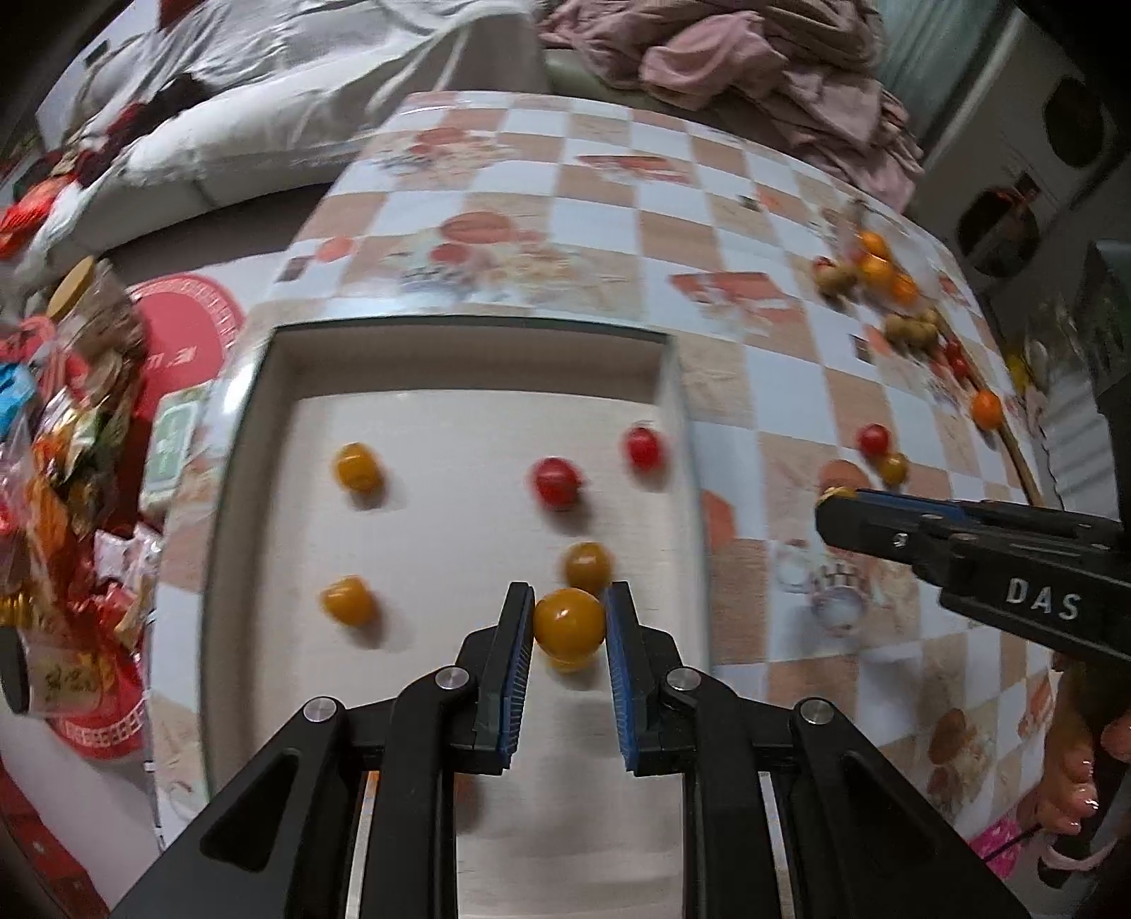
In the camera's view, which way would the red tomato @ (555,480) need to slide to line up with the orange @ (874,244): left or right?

right

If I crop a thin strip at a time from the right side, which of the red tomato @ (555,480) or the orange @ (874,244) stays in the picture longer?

the red tomato

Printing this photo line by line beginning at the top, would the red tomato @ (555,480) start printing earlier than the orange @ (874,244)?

no

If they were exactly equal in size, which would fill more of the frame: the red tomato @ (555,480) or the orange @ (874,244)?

the red tomato

